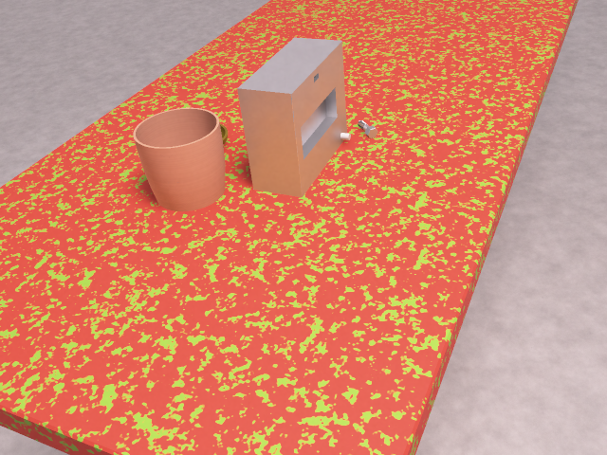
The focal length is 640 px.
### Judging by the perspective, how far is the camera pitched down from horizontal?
36°.

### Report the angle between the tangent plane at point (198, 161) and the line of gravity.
2°.

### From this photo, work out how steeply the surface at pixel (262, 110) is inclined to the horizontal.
90°.

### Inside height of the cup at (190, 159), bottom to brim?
7 cm.

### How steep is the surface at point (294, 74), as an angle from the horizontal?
0°.

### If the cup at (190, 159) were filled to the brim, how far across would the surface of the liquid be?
8 cm.

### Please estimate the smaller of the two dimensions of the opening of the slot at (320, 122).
4 cm.

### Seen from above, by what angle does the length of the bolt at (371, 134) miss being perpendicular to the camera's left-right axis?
20°.

